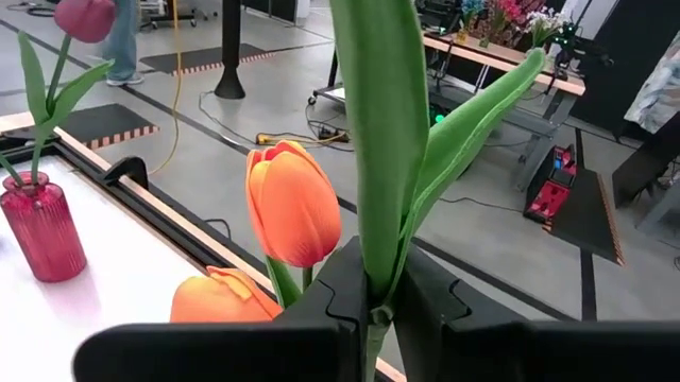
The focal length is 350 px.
Prompt: I need the depth offset of pixel [304, 89] relative to pixel [105, 96], please. Roughly is fine.
Response: 1.0 meters

Prompt: Compute the depth of pixel [625, 87] in camera coordinates. Roughly is fine.
Response: 4.5 meters

Prompt: Report the depth value at pixel [233, 198]. Roughly is fine.
Response: 2.1 meters

Prompt: Can you tell me which is farther away, pixel [92, 102] or pixel [622, 170]?
Response: pixel [622, 170]

Prompt: How distant is pixel [105, 96] from pixel [622, 170]? Roughly is fine.
Response: 4.7 meters

Prompt: What distance separates pixel [510, 134] from the camera? Roughly is fine.
Response: 3.5 meters

